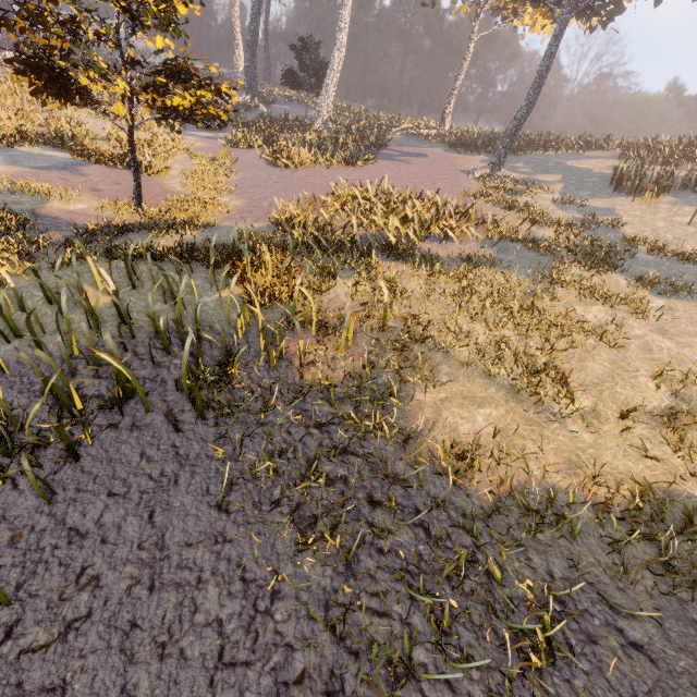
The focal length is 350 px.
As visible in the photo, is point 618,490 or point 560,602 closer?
point 560,602

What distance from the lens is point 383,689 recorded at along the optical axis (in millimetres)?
2594

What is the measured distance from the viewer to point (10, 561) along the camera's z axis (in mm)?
3283

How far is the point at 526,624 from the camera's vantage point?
316cm

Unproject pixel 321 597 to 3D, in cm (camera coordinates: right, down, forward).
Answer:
(-25, 231, 323)

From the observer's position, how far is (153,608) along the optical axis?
3.08 meters

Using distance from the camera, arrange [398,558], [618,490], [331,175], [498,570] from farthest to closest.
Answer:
1. [331,175]
2. [618,490]
3. [398,558]
4. [498,570]

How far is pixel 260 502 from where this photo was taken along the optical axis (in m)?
3.92

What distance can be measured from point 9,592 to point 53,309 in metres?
5.21

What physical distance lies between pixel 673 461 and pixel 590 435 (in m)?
0.99

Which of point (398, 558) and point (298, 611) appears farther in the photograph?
point (398, 558)

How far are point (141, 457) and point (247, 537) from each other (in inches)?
68.5

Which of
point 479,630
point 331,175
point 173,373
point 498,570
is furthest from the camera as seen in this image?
point 331,175

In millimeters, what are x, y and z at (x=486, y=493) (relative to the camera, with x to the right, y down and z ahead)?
(1654, 1745, 4184)

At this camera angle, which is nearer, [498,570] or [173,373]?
[498,570]

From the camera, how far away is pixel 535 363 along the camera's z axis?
6348 mm

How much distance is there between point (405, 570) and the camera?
11.4ft

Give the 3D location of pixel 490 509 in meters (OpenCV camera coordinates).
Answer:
(1.60, 1.81, 3.93)

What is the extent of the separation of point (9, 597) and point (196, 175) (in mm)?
17298

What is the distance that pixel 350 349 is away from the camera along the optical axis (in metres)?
6.36

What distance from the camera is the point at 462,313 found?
7.69 m

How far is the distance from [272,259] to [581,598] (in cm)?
809

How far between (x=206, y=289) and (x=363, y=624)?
6799 millimetres
